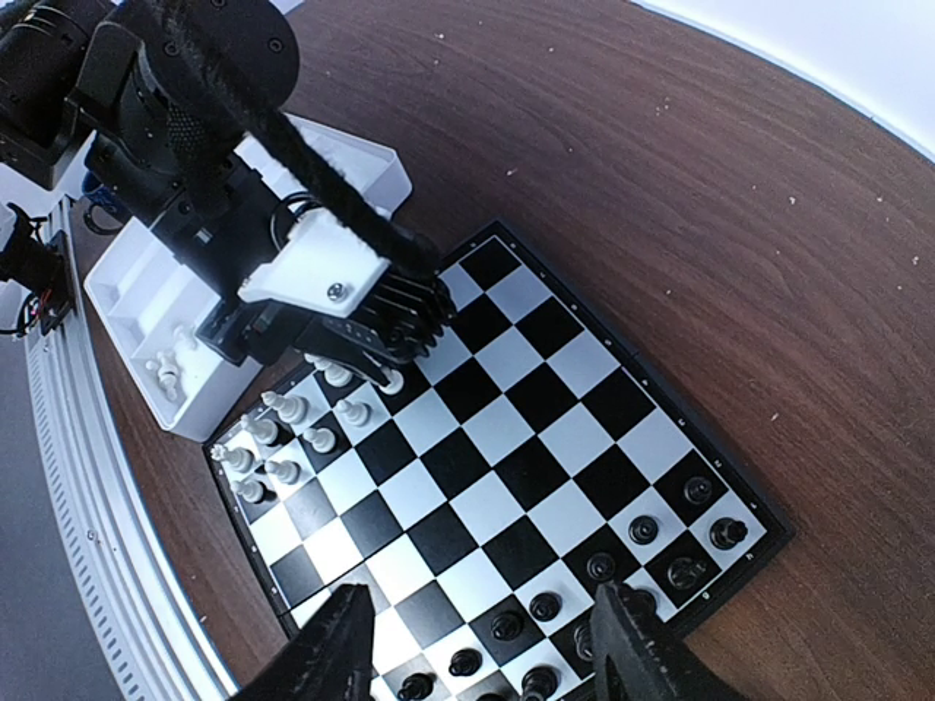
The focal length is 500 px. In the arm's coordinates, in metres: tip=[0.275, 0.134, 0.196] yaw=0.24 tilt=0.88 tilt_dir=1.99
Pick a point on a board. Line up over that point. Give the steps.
Board: at (523, 444)
Going straight down, the gripper lands at: (550, 584)
Error right in the picture ≈ -0.012 m
Error up in the picture ≈ 0.079 m
Picture right, in the arm's axes = (cos(yaw), sin(yaw)) = (cos(0.24), sin(0.24)) = (0.971, 0.238)
Picture up, in the arm's axes = (-sin(yaw), cos(yaw)) = (-0.238, 0.971)
Move = error right · picture right + error up · picture up = -0.012 · (0.971, 0.238) + 0.079 · (-0.238, 0.971) = (-0.030, 0.074) m
Goal = tip + move = (0.275, 0.134) + (-0.030, 0.074) = (0.245, 0.208) m
Distance to move = √((-0.030)² + 0.074²) = 0.080 m
Lined up to begin with (within 0.02 m)? 0.080 ≥ 0.02, so no
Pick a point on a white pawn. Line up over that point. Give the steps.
White pawn: at (355, 412)
Going straight down, the gripper lands at: (550, 584)
Error right in the picture ≈ -0.116 m
Error up in the picture ≈ 0.106 m
Picture right, in the arm's axes = (cos(yaw), sin(yaw)) = (cos(0.24), sin(0.24)) = (0.971, 0.238)
Picture up, in the arm's axes = (-sin(yaw), cos(yaw)) = (-0.238, 0.971)
Move = error right · picture right + error up · picture up = -0.116 · (0.971, 0.238) + 0.106 · (-0.238, 0.971) = (-0.138, 0.075) m
Goal = tip + move = (0.275, 0.134) + (-0.138, 0.075) = (0.137, 0.209) m
Distance to move = √((-0.138)² + 0.075²) = 0.157 m
Lined up to begin with (within 0.02 m)? 0.157 ≥ 0.02, so no
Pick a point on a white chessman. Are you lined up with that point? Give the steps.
White chessman: at (289, 409)
Going straight down, the gripper lands at: (550, 584)
Error right in the picture ≈ -0.165 m
Error up in the picture ≈ 0.109 m
Picture right, in the arm's axes = (cos(yaw), sin(yaw)) = (cos(0.24), sin(0.24)) = (0.971, 0.238)
Picture up, in the arm's axes = (-sin(yaw), cos(yaw)) = (-0.238, 0.971)
Move = error right · picture right + error up · picture up = -0.165 · (0.971, 0.238) + 0.109 · (-0.238, 0.971) = (-0.186, 0.067) m
Goal = tip + move = (0.275, 0.134) + (-0.186, 0.067) = (0.089, 0.201) m
Distance to move = √((-0.186)² + 0.067²) = 0.198 m
Lined up (within 0.02 m)? 0.198 ≥ 0.02, so no
